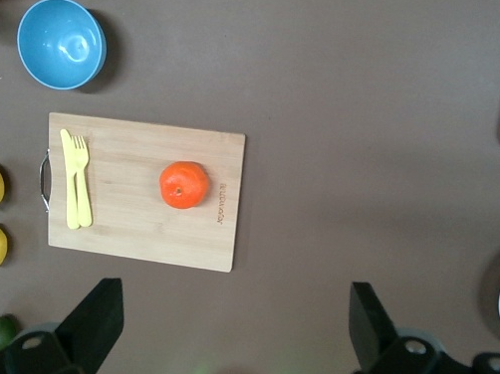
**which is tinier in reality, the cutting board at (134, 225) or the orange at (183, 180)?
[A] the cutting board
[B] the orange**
B

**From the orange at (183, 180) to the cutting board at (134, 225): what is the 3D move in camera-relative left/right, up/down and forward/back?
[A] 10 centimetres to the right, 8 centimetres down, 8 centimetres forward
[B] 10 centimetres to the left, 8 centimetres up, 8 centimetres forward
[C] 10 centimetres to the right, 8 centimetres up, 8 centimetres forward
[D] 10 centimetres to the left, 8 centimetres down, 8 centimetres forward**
D

